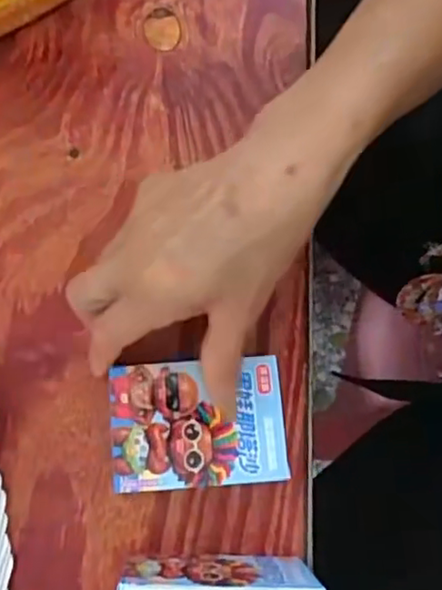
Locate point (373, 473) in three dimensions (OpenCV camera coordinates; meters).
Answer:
(0.127, 0.151, 0.519)

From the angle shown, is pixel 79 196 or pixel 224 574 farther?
pixel 79 196

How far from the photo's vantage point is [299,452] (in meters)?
0.346

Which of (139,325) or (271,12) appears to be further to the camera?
(271,12)

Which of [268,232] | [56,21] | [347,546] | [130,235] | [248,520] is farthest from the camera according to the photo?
[347,546]

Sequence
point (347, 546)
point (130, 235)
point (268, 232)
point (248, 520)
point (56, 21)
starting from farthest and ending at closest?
point (347, 546) → point (56, 21) → point (248, 520) → point (130, 235) → point (268, 232)

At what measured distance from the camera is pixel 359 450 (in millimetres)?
524

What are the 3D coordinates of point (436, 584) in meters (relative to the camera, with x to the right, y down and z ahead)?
(0.166, 0.225, 0.479)

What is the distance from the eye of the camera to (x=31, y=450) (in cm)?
33.5

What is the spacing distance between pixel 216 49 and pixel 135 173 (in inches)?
3.86

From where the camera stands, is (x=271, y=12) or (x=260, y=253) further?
(x=271, y=12)

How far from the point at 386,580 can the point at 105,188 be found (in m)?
0.373

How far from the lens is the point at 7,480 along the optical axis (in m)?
0.331

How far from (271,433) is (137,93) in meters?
0.223

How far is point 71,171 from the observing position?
14.60 inches

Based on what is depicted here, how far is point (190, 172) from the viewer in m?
0.301

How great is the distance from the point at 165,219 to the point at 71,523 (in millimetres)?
176

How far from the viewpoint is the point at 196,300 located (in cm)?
27.9

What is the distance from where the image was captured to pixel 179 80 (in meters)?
0.384

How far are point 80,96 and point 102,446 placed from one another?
0.213 m

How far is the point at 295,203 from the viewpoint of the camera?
0.892 feet

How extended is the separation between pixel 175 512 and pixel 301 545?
7.1 cm

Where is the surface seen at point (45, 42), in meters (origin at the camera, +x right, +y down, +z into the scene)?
(-0.111, -0.159, 0.383)
